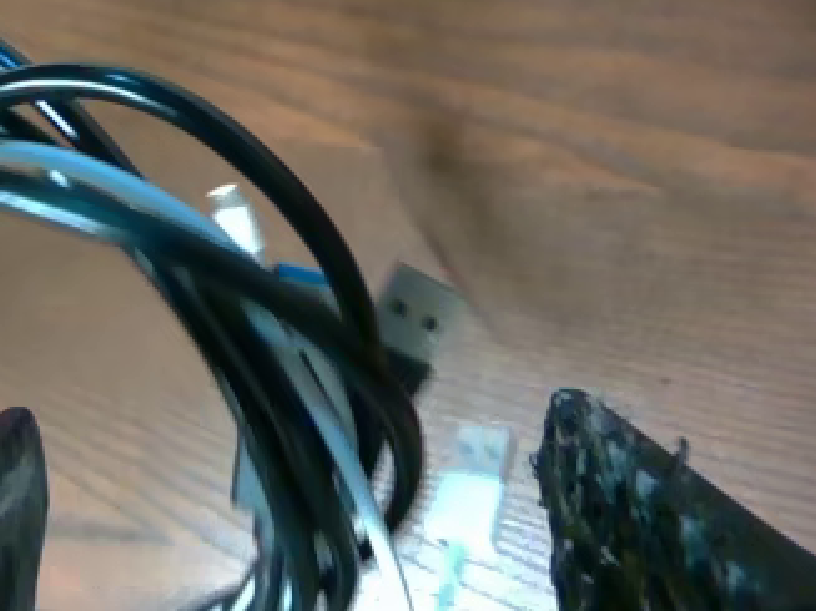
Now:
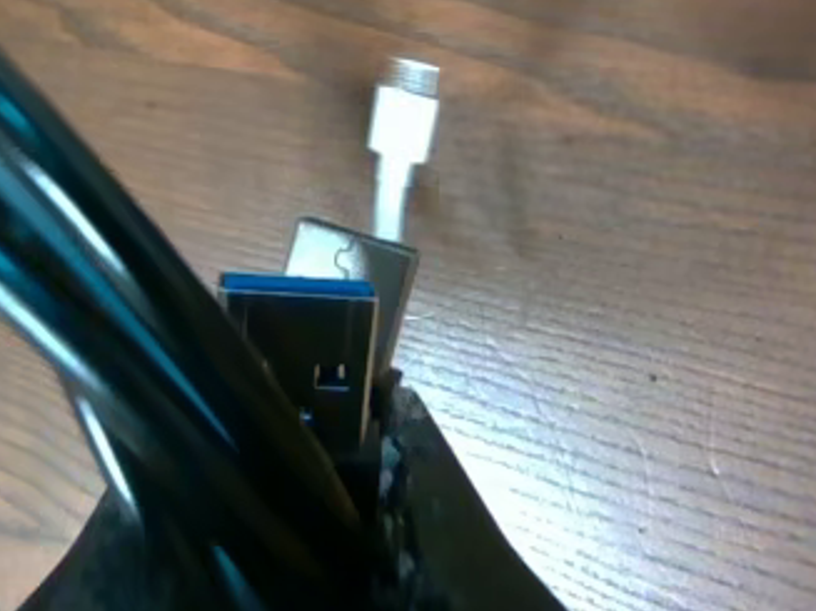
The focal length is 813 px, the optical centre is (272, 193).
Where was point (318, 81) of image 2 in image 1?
[394, 152]
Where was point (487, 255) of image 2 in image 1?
[530, 287]
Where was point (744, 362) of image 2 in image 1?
[737, 367]
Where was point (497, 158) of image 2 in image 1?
[537, 210]
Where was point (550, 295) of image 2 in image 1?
[581, 317]
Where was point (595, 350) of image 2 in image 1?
[618, 361]
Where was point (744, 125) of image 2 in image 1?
[728, 184]
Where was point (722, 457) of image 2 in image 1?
[723, 445]
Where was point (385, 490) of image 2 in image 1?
on the gripper
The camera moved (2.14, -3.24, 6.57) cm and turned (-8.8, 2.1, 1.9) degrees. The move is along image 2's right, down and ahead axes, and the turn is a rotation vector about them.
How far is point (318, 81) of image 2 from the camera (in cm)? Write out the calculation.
In image 1: (394, 152)
Lens distortion: small
Without the rotation = (394, 152) rotated by (8.8, -2.1, -1.9) degrees = (362, 22)
Parallax in y = 22 − 81 = -59 px
Pixels from centre = 22 − 193 = -171 px
Depth = (focal length × move down − pixels from centre × move ahead) / parallax = (813 × (-3.24) − (-171) × 6.57) / (-59) = (-2634.12 − (-1123.47)) / (-59) = -1510.65 / (-59) = 25.6 cm
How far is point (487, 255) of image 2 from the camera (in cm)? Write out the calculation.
In image 1: (530, 287)
Lens distortion: small
Without the rotation = (530, 287) rotated by (8.8, -2.1, -1.9) degrees = (497, 153)
Parallax in y = 153 − 255 = -102 px
Pixels from centre = 153 − 193 = -40 px
Depth = (focal length × move down − pixels from centre × move ahead) / parallax = (813 × (-3.24) − (-40) × 6.57) / (-102) = (-2634.12 − (-262.8)) / (-102) = -2371.32 / (-102) = 23.2 cm
